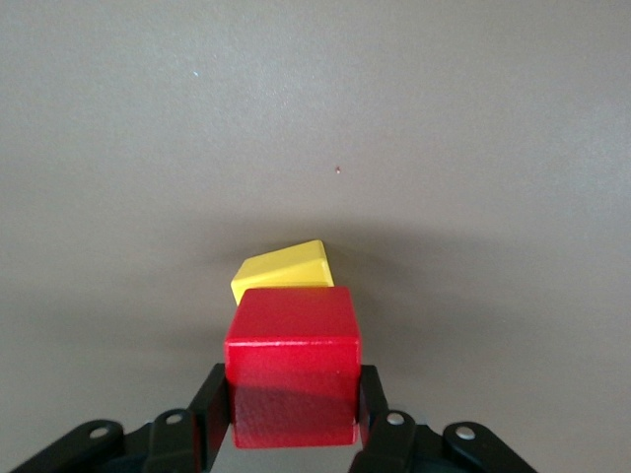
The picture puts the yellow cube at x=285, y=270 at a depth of nineteen centimetres.
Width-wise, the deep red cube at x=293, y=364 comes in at five centimetres.
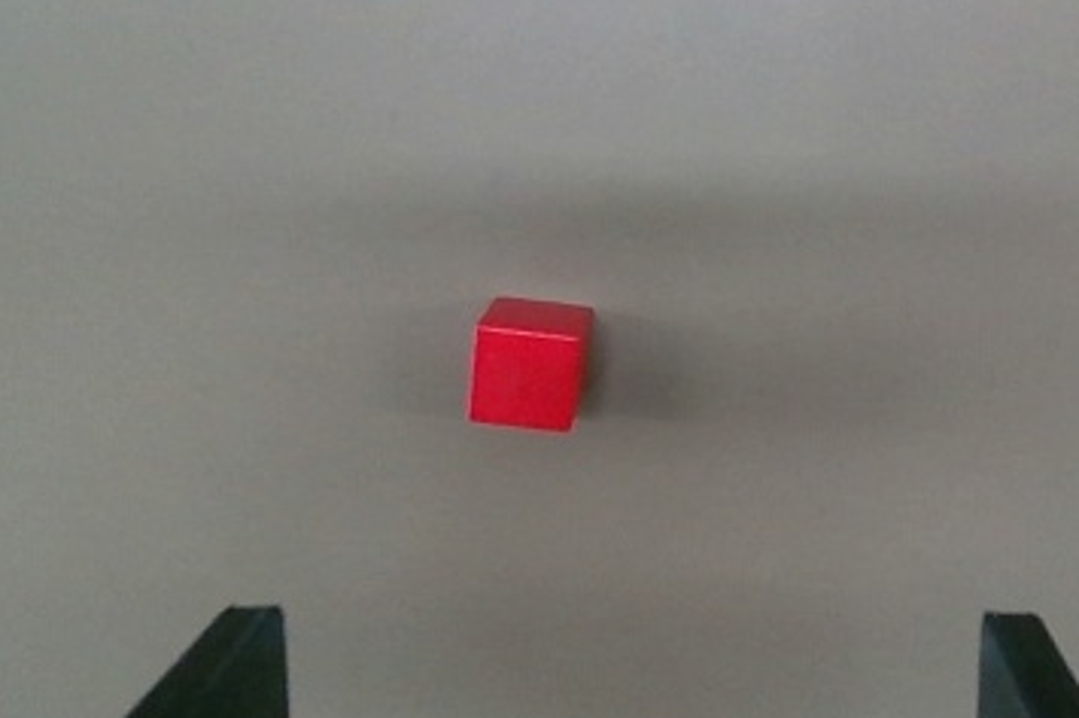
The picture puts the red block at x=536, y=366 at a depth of fifty-five centimetres.
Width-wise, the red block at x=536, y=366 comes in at five centimetres.
